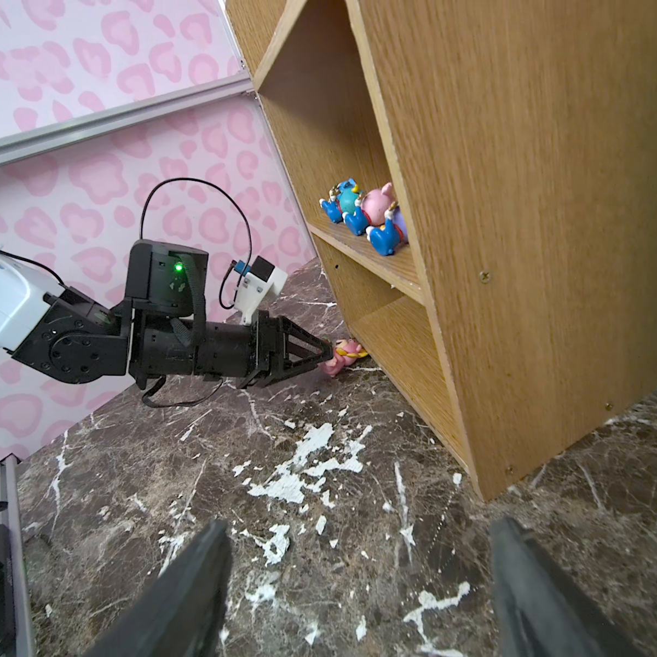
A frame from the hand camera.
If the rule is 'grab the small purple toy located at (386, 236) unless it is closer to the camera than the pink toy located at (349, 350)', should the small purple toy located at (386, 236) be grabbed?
no
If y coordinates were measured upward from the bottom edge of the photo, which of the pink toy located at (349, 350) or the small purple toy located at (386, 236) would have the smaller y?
the pink toy
